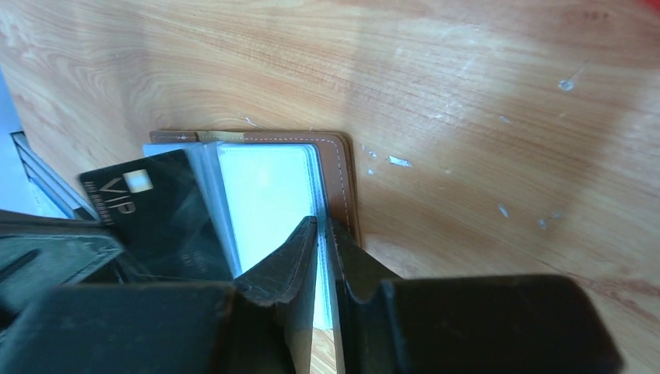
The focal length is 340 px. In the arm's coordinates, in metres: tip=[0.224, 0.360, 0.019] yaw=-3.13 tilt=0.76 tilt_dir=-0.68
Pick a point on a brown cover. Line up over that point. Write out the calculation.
Brown cover: at (331, 142)
Spot straight below the gripper: (324, 217)
Gap right in the image ≈ 0.006 m
Gap up in the image ≈ 0.038 m
Image right, in the arm's axes = (cos(yaw), sin(yaw)) = (cos(-3.13), sin(-3.13)) = (-1.000, -0.012)
Image up, in the arm's axes = (-sin(yaw), cos(yaw)) = (0.012, -1.000)
Move = gap right × image right + gap up × image up = 0.006 × (-1.000, -0.012) + 0.038 × (0.012, -1.000) = (-0.006, -0.038) m
Target = tip + move = (0.224, 0.360) + (-0.006, -0.038) = (0.218, 0.322) m
Distance to move = √((-0.006)² + (-0.038)²) = 0.038 m
Lined up already (within 0.02 m)? 0.038 ≥ 0.02, so no
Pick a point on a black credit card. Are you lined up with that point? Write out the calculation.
Black credit card: at (143, 191)
Spot straight below the gripper: (324, 217)
Gap right in the image ≈ -0.096 m
Gap up in the image ≈ 0.001 m
Image right, in the arm's axes = (cos(yaw), sin(yaw)) = (cos(-3.13), sin(-3.13)) = (-1.000, -0.012)
Image up, in the arm's axes = (-sin(yaw), cos(yaw)) = (0.012, -1.000)
Move = gap right × image right + gap up × image up = -0.096 × (-1.000, -0.012) + 0.001 × (0.012, -1.000) = (0.096, 0.000) m
Target = tip + move = (0.224, 0.360) + (0.096, 0.000) = (0.320, 0.360) m
Distance to move = √(0.096² + 0.000²) = 0.096 m
Lined up (within 0.02 m)? 0.096 ≥ 0.02, so no
